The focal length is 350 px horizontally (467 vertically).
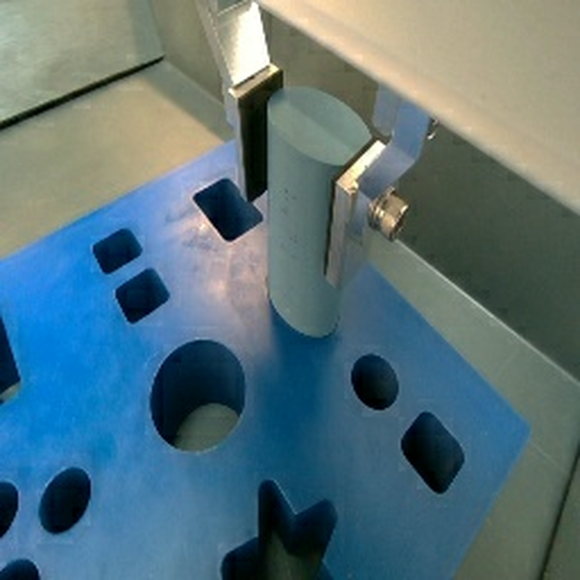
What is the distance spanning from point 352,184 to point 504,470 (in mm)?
118

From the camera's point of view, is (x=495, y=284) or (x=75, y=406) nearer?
(x=75, y=406)

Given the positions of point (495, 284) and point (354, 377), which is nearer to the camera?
point (354, 377)

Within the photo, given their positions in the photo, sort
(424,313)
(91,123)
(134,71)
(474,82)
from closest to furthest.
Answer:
(474,82), (424,313), (91,123), (134,71)

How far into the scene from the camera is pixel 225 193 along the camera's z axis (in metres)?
0.247

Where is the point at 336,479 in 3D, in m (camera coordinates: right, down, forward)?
(0.022, 0.059, 0.146)

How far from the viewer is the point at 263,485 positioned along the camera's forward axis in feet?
0.476

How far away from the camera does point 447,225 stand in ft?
0.858

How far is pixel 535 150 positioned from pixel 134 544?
15.0cm

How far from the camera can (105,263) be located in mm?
212

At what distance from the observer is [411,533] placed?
13.7 centimetres

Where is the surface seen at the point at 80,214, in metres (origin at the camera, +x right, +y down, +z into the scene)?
(-0.166, -0.047, 0.287)

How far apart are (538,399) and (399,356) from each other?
0.119 m

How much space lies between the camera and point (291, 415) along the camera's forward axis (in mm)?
159

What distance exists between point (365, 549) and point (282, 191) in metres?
0.107

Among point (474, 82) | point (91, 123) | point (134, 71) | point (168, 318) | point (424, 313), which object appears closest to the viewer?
point (474, 82)

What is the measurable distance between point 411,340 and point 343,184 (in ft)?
0.309

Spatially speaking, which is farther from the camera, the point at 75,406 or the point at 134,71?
the point at 134,71

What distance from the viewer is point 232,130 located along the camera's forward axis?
36.2 centimetres

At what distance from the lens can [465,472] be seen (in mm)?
150

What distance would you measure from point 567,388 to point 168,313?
254 millimetres

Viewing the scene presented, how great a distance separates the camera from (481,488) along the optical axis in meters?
0.147

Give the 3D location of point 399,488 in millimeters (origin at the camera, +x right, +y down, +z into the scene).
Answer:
(48, 62, 145)
